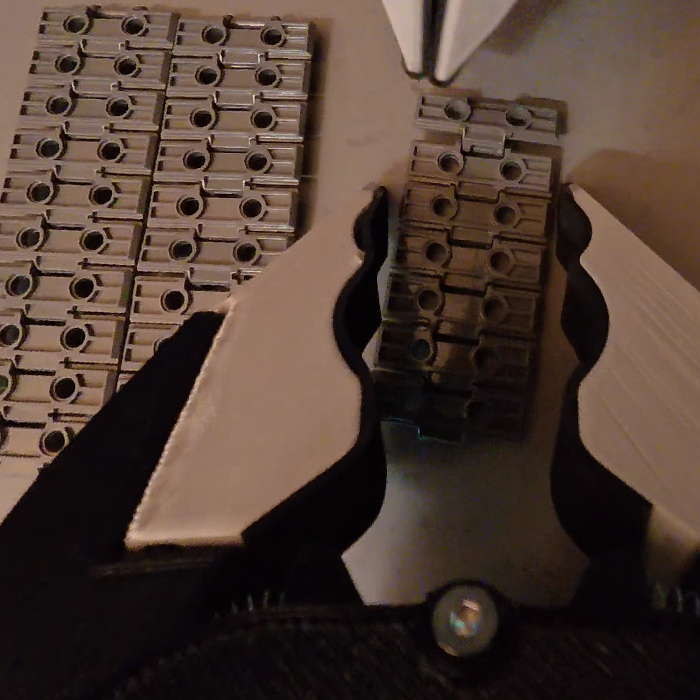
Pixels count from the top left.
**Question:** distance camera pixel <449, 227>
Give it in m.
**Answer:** 0.142

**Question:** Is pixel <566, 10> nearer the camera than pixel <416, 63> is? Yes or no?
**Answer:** No.

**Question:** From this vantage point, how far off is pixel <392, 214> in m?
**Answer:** 0.150

